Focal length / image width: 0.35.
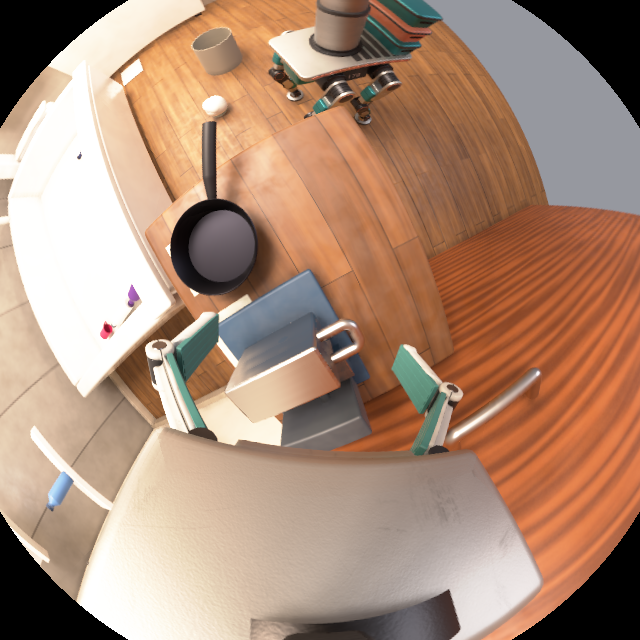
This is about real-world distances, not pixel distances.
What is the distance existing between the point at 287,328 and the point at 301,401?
121 millimetres

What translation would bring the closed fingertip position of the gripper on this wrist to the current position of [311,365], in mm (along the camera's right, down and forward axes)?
(-2, 34, 83)

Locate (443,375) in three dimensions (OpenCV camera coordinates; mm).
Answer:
(313, 141, 500)

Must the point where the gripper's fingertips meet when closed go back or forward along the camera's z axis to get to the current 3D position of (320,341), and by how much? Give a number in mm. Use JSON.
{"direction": "forward", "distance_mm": 119}

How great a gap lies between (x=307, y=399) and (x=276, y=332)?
5.17 inches

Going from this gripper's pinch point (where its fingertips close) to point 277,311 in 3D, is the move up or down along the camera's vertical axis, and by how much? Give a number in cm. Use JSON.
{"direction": "up", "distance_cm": 3.2}

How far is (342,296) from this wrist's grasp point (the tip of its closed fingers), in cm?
22.4

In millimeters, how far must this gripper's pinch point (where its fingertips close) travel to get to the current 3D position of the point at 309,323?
147

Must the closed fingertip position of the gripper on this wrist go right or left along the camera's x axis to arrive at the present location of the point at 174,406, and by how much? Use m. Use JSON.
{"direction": "left", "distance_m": 0.053}

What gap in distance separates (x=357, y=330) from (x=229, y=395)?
0.617 feet

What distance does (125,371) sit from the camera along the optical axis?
1.390 m

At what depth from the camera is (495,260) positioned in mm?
785

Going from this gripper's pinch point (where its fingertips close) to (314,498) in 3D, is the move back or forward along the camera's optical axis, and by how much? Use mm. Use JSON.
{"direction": "back", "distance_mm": 135}

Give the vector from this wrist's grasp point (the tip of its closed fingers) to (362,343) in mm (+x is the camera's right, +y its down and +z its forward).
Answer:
(64, 13, 125)

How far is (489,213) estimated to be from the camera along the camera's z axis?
1.122m

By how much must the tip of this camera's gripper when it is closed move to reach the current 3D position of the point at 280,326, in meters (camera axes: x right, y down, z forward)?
(-0.059, -0.007, 0.201)

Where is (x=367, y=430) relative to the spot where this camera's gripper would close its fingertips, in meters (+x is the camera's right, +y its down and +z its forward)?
(0.078, 0.146, 0.131)

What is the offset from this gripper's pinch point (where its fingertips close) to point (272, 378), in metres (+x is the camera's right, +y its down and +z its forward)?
(-0.049, 0.051, 0.086)

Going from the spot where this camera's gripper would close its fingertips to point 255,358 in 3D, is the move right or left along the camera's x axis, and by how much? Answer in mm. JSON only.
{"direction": "left", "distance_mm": 85}

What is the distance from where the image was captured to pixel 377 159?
301 millimetres
